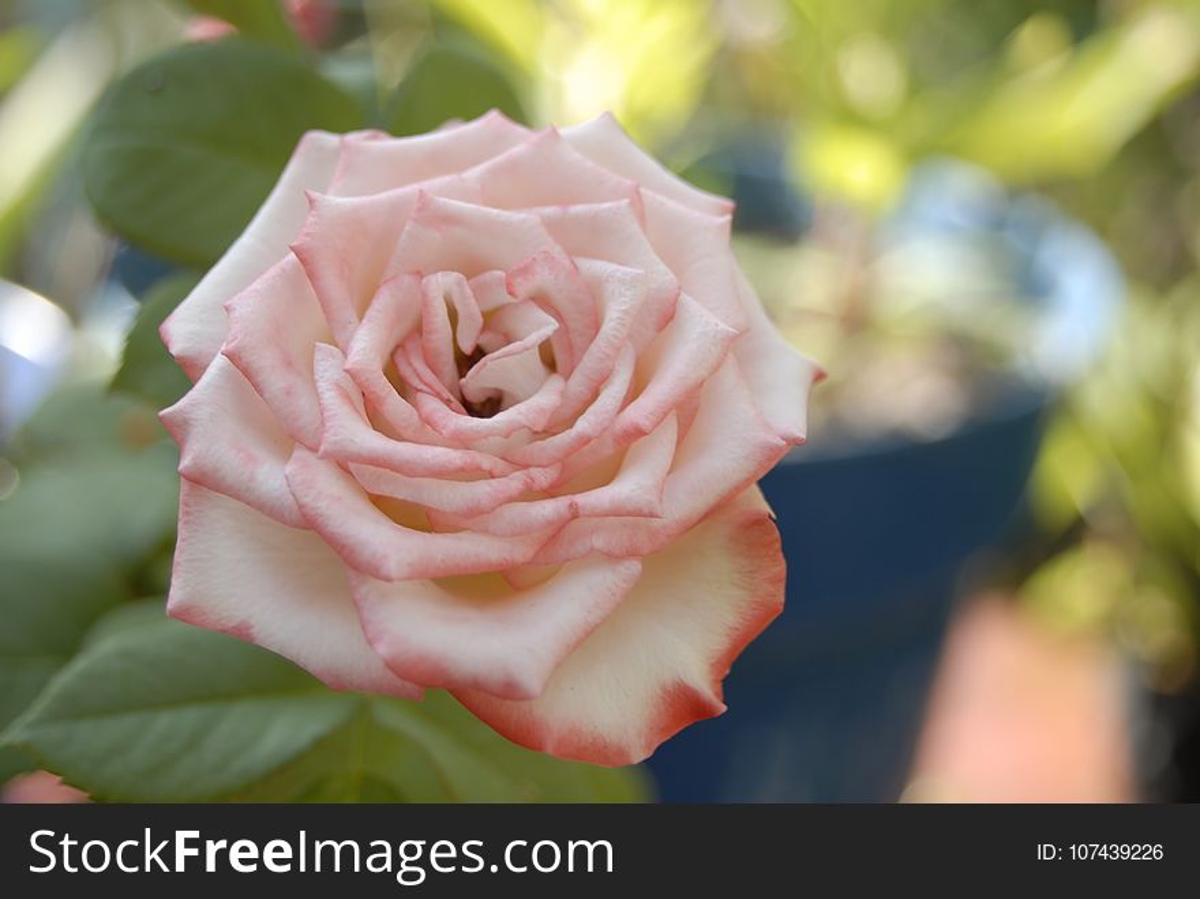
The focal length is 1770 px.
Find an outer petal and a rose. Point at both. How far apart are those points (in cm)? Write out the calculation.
Outer petal: at (656, 645), depth: about 24.8 cm
Rose: at (490, 430), depth: about 24.1 cm
Offset across the image: about 3.8 cm
Depth offset = 24.8 - 24.1 = 0.7 cm
Distance = sqrt(offset across the image^2 + depth offset^2) = sqrt(3.8^2 + 0.7^2) = 3.9 cm
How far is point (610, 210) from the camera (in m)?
0.260
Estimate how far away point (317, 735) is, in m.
0.299
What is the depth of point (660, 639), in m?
0.248
